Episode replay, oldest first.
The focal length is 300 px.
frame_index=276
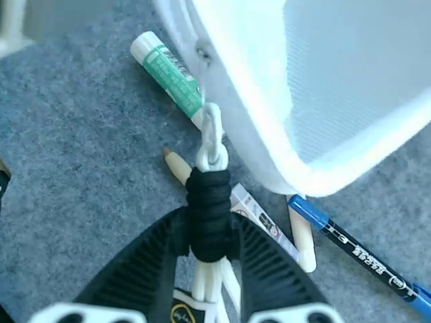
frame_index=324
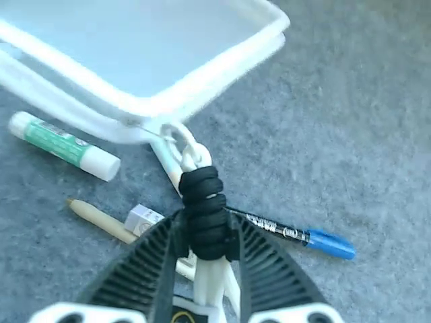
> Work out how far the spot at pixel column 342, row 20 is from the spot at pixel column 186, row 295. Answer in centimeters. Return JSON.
{"result_cm": 29.7}
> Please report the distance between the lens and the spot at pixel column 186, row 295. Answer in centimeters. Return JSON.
{"result_cm": 22.3}
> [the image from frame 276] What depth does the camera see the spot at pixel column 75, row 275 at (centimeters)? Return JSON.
{"result_cm": 18.8}
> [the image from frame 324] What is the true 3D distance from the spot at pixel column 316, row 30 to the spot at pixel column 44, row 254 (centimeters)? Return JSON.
{"result_cm": 30.9}
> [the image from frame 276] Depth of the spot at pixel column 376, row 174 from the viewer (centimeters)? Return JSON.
{"result_cm": 20.7}
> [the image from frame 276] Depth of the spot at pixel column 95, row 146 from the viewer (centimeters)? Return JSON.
{"result_cm": 19.6}
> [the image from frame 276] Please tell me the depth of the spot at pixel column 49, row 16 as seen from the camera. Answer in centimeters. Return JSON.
{"result_cm": 20.2}
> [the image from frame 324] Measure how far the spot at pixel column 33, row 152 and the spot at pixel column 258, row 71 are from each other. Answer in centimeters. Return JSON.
{"result_cm": 20.1}
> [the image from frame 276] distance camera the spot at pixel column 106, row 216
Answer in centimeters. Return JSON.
{"result_cm": 19.3}
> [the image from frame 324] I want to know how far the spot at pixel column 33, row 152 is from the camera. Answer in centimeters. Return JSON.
{"result_cm": 23.7}
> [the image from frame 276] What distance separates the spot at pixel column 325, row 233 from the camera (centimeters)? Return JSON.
{"result_cm": 18.6}
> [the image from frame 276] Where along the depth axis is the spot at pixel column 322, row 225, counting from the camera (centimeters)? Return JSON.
{"result_cm": 18.4}
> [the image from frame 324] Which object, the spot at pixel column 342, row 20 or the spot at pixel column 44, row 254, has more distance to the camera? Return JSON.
{"result": "spot at pixel column 342, row 20"}
